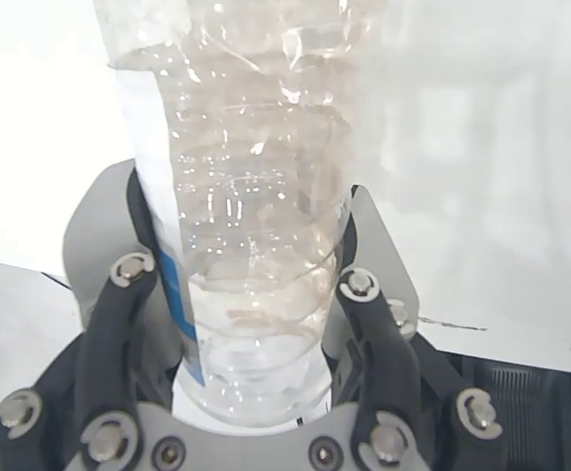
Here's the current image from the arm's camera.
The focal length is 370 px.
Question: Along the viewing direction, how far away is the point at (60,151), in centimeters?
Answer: Along the camera's viewing axis, the point at (60,151) is 16.3 cm out.

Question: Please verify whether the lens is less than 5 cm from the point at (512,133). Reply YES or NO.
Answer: NO

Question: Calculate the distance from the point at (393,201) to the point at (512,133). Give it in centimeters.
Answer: Going straight from the point at (393,201) to the point at (512,133) covers 4.5 cm.

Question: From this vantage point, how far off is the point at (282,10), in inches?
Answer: The distance from the camera to the point at (282,10) is 2.6 in.

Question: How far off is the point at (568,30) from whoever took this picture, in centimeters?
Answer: The point at (568,30) appears at a camera distance of 10.4 cm.

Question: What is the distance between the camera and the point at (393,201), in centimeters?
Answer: In this image, the depth of the point at (393,201) is roughly 14.7 cm.

